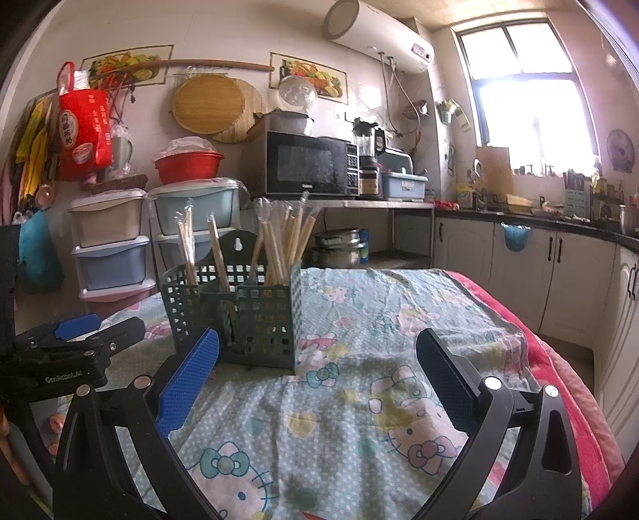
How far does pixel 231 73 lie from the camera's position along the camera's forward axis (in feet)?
3.179

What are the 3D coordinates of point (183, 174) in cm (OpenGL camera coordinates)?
(-47.8, 31.6, -74.4)

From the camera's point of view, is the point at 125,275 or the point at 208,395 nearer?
the point at 208,395

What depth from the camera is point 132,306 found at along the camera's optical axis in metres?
0.414

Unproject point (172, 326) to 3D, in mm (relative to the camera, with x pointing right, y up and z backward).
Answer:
(-188, -82, -273)

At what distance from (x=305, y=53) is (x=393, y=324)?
1.671 m

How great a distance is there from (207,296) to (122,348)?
0.457 feet

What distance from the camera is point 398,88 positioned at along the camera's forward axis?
4.968 ft

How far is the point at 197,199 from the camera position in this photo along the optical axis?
753 mm

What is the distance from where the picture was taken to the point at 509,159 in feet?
4.324

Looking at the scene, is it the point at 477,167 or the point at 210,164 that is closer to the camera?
the point at 210,164

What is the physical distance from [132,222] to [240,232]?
2.169 feet

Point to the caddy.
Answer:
[264,320]

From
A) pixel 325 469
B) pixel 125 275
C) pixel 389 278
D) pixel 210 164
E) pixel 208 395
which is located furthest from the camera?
pixel 210 164

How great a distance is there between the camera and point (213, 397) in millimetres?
212

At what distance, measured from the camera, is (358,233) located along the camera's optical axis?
113.8 cm

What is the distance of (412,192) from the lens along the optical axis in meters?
1.382

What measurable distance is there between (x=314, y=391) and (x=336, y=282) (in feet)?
1.224
